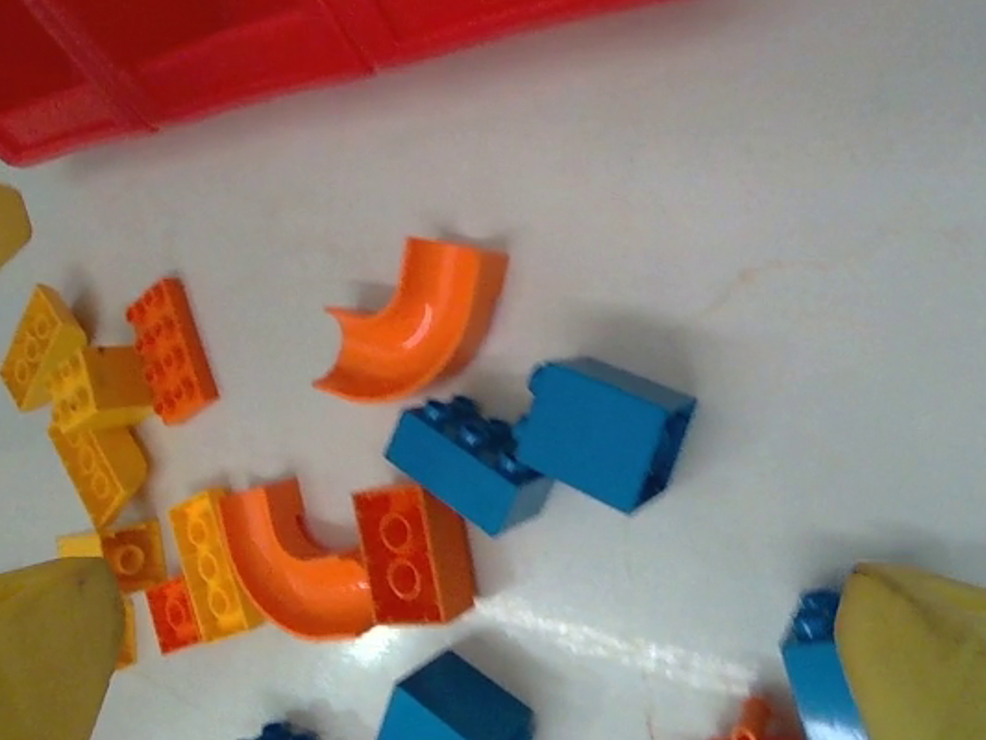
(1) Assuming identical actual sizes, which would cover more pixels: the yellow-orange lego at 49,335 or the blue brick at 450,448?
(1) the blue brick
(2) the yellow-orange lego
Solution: 1
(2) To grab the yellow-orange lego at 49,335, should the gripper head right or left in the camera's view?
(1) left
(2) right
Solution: 1
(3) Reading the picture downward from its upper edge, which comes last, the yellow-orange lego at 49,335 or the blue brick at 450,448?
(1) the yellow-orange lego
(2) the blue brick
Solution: 2
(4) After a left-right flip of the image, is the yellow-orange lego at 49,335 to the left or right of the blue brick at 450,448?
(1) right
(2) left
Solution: 1
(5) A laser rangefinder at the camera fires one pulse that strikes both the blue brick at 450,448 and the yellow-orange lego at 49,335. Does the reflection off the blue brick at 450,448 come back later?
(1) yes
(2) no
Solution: 2
